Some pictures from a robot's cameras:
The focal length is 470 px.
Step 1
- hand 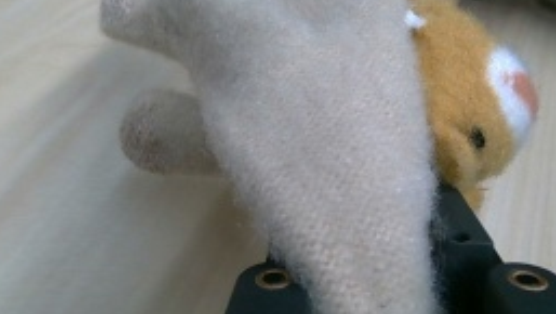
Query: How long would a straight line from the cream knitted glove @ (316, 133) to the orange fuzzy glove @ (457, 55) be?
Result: 4.0 cm
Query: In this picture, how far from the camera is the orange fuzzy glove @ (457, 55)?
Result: 10.0 cm
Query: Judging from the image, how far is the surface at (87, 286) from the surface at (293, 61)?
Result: 11.4 cm
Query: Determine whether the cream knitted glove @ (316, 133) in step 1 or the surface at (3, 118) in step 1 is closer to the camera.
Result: the cream knitted glove @ (316, 133) in step 1
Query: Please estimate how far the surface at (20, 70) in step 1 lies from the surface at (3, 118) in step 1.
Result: 2.4 cm
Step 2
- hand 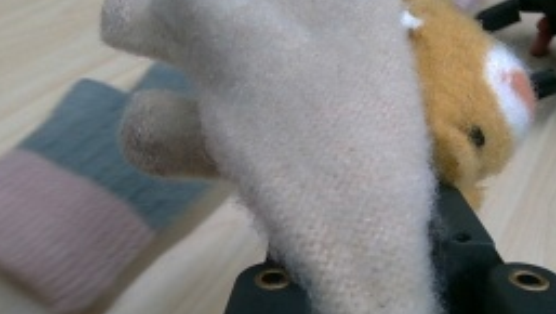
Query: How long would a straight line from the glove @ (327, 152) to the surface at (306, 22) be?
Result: 3.0 cm
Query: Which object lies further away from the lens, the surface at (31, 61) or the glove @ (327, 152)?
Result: the surface at (31, 61)
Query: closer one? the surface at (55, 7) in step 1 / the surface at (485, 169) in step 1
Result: the surface at (485, 169) in step 1
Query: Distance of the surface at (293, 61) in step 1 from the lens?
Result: 9.1 cm
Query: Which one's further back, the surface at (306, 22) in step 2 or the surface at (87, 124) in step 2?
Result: the surface at (87, 124) in step 2
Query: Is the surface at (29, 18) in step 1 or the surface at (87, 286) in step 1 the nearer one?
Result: the surface at (87, 286) in step 1
